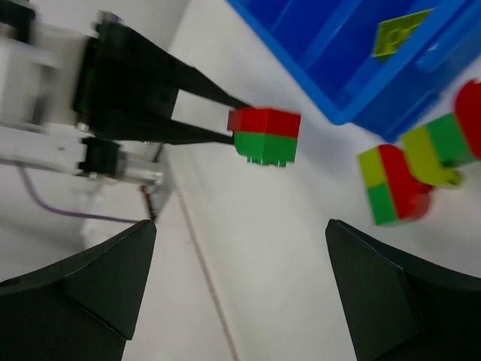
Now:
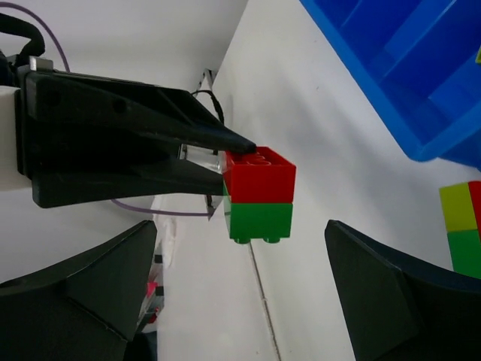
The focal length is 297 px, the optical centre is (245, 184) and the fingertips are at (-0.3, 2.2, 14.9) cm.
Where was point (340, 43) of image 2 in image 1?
[272, 42]
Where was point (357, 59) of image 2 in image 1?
[287, 52]
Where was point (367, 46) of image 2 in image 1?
[294, 47]
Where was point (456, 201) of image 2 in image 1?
[370, 162]
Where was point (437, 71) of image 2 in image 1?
[348, 64]
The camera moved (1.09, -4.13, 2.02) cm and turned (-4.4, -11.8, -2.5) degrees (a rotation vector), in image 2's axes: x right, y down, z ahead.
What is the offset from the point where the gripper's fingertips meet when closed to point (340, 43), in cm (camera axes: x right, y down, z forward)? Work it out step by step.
Match in image 1: (272, 42)
Lens distortion: small
Without the rotation = (272, 42) rotated by (4.4, 11.8, 2.5) degrees = (346, 8)
Disparity in y = 8 − 43 = -35 px
Pixels from centre = 8 − 184 = -176 px
Depth = (focal length × move down − pixels from centre × move ahead) ÷ disparity = (297 × (-4.13) − (-176) × 2.02) ÷ (-35) = (-1226.61 − (-355.52)) ÷ (-35) = -871.09 ÷ (-35) = 24.9 cm
Right of the camera ≈ 8.1 cm
Down from the camera ≈ -12.0 cm
Offset = (right, down, depth) − fingertips = (8.1, -12.0, 24.9) − (-0.3, 2.2, 14.9) = (8.4, -14.2, 10.0) cm
Is that point where the fingertips would close? no
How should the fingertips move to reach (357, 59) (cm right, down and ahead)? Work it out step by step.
Match in image 1: (287, 52)
Lens distortion: small
Without the rotation = (287, 52) rotated by (4.4, 11.8, 2.5) degrees = (362, 19)
Disparity in y = 19 − 59 = -40 px
Pixels from centre = 19 − 184 = -165 px
Depth = (focal length × move down − pixels from centre × move ahead) ÷ disparity = (297 × (-4.13) − (-165) × 2.02) ÷ (-40) = (-1226.61 − (-333.3)) ÷ (-40) = -893.31 ÷ (-40) = 22.3 cm
Right of the camera = (x − centre x) × depth ÷ focal length = (357 − 245) × 22.3 ÷ 297 = 8.4 cm
Down from the camera = (y − centre y) × depth ÷ focal length = (59 − 184) × 22.3 ÷ 297 = -9.4 cm
Offset = (right, down, depth) − fingertips = (8.4, -9.4, 22.3) − (-0.3, 2.2, 14.9) = (8.7, -11.6, 7.4) cm
Is that point where the fingertips would close? no
